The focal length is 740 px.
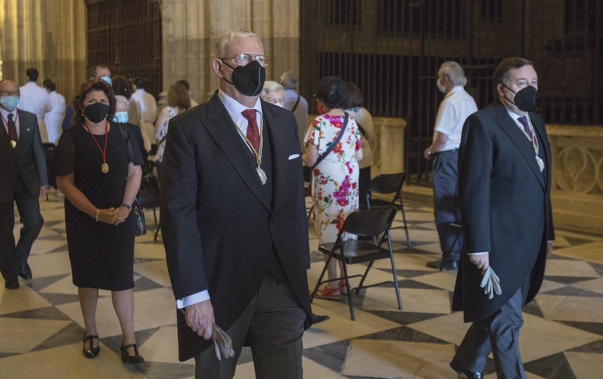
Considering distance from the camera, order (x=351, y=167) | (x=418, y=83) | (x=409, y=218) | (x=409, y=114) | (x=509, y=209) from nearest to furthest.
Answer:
(x=509, y=209)
(x=351, y=167)
(x=409, y=218)
(x=409, y=114)
(x=418, y=83)

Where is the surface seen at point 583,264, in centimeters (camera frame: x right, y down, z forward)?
(255, 68, 667)

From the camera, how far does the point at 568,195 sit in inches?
332

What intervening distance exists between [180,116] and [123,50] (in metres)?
15.2

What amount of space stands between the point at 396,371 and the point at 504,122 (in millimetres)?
1530

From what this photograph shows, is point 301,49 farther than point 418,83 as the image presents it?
No

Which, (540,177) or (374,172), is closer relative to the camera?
(540,177)

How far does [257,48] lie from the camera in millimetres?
2663

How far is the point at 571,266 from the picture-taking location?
6.61m

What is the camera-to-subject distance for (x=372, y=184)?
7106 mm

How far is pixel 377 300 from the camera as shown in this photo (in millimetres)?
5609

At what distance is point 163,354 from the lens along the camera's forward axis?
4.42 metres

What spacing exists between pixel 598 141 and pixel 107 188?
226 inches

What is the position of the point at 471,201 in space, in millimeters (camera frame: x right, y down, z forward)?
(793, 54, 3437)

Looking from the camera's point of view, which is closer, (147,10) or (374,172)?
(374,172)

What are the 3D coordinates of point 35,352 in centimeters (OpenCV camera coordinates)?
(-162, 99, 449)

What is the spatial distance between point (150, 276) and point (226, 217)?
3.99 metres

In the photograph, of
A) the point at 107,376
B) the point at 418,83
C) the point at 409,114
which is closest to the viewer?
the point at 107,376

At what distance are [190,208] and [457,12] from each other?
1462 cm

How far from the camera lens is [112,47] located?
17.7 metres

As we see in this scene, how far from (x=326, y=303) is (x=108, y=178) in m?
2.00

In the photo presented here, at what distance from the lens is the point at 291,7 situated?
12.0 m

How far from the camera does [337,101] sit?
5426 millimetres
